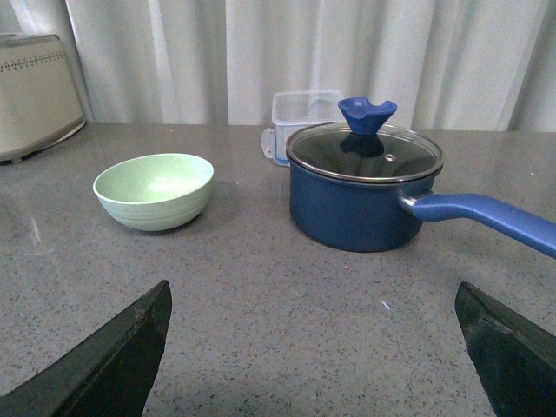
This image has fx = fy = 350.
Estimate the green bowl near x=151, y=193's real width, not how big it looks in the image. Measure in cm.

12.2 centimeters

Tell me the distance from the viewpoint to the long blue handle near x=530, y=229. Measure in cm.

23.6 centimeters

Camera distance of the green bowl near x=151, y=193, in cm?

44.7 centimeters

